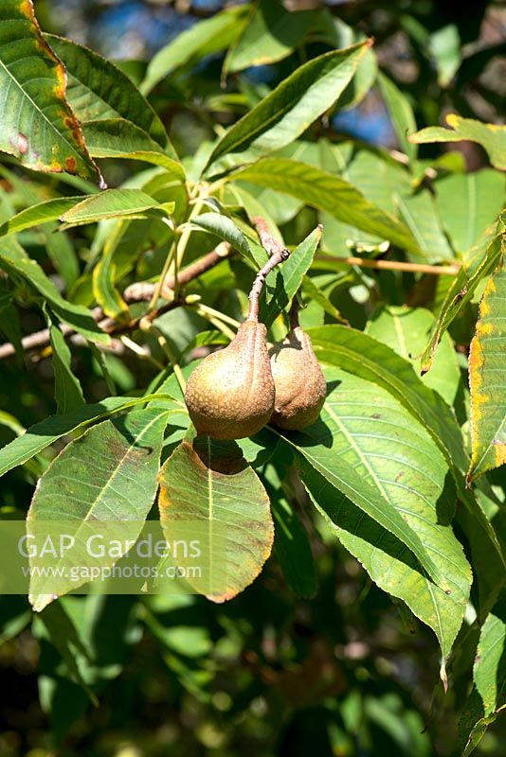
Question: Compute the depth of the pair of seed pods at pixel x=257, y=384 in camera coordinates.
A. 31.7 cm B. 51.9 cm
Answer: B

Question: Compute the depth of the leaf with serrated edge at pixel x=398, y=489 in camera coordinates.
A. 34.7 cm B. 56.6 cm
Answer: B

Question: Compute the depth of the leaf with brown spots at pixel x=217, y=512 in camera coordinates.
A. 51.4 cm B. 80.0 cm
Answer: A

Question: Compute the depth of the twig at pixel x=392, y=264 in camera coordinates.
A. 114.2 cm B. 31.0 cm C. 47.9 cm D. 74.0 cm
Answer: D

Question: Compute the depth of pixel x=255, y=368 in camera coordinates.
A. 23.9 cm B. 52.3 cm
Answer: B

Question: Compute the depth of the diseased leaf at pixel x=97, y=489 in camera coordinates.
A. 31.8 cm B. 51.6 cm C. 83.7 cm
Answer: B

